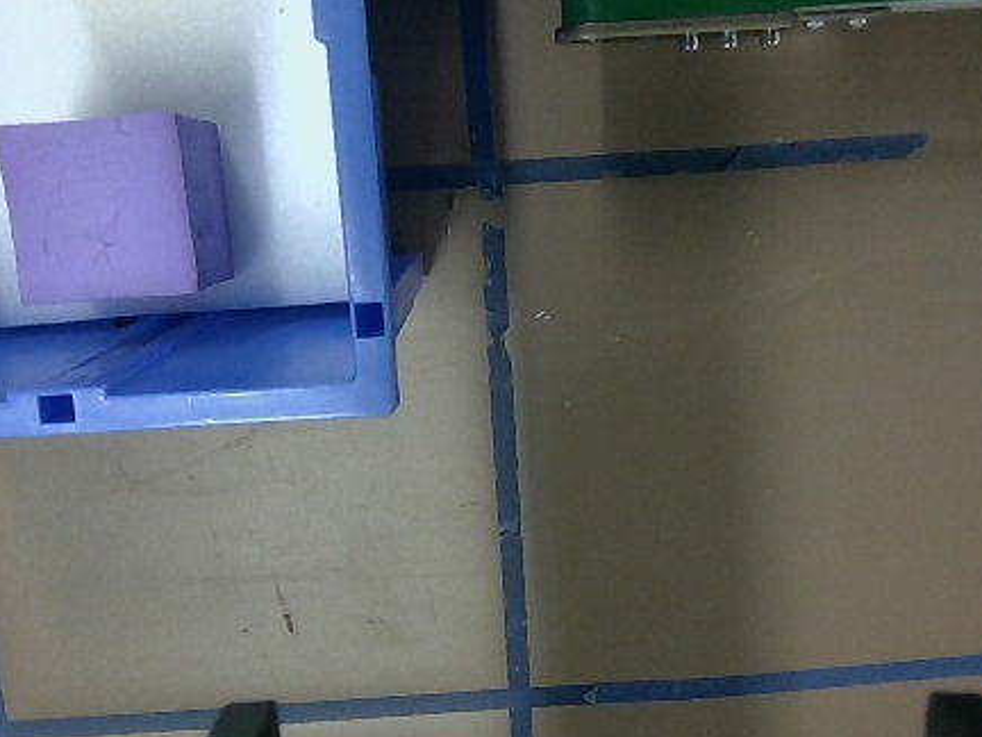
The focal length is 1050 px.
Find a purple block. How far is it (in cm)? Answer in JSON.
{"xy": [114, 201], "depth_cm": 34.8}
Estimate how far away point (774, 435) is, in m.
0.457
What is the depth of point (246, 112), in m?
0.401
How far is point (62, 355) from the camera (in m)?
0.381
